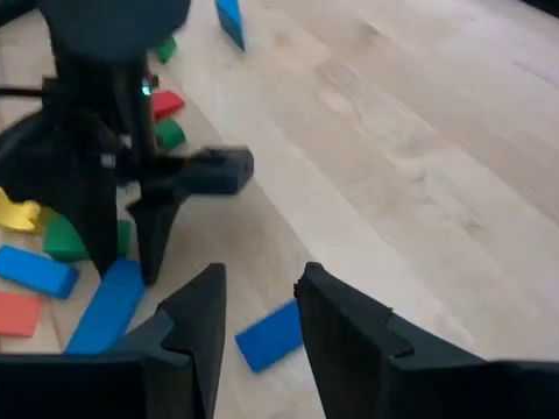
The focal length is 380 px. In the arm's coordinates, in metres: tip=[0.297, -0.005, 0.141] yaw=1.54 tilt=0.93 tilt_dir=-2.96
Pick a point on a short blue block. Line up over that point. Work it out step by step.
Short blue block: at (270, 338)
Going straight down, the gripper lands at: (316, 360)
Offset right in the image: about -0.024 m
Offset up in the image: about 0.012 m
Image right, in the arm's axes = (cos(yaw), sin(yaw)) = (cos(1.54), sin(1.54)) = (0.031, 1.000)
Image up, in the arm's axes = (-sin(yaw), cos(yaw)) = (-1.000, 0.031)
Move = offset right * image right + offset up * image up = -0.024 * (0.031, 1.000) + 0.012 * (-1.000, 0.031) = (-0.013, -0.024) m
New position = tip + move = (0.297, -0.005) + (-0.013, -0.024) = (0.284, -0.029) m
Distance to move = sqrt((-0.013)^2 + (-0.024)^2) = 0.027 m
Lined up before the move (within 0.02 m)? 0.027 >= 0.02, so no
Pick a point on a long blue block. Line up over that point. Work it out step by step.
Long blue block: at (104, 313)
Going straight down, the gripper lands at: (316, 360)
Offset right in the image: about -0.140 m
Offset up in the image: about 0.034 m
Image right, in the arm's axes = (cos(yaw), sin(yaw)) = (cos(1.54), sin(1.54)) = (0.031, 1.000)
Image up, in the arm's axes = (-sin(yaw), cos(yaw)) = (-1.000, 0.031)
Move = offset right * image right + offset up * image up = -0.140 * (0.031, 1.000) + 0.034 * (-1.000, 0.031) = (-0.038, -0.139) m
New position = tip + move = (0.297, -0.005) + (-0.038, -0.139) = (0.259, -0.144) m
Distance to move = sqrt((-0.038)^2 + (-0.139)^2) = 0.144 m
Lined up before the move (within 0.02 m)? 0.144 >= 0.02, so no
